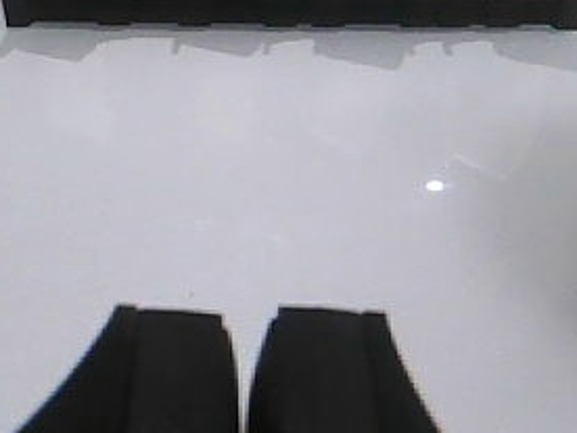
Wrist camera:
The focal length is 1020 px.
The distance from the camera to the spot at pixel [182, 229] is 53.3 cm.
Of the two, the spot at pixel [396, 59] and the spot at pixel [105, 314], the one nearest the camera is the spot at pixel [105, 314].
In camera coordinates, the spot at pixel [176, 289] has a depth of 49.7 cm.
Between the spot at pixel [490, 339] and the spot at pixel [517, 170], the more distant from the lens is the spot at pixel [517, 170].
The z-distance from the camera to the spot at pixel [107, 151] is 59.1 cm.
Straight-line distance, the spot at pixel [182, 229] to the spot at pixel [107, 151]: 8.8 cm.
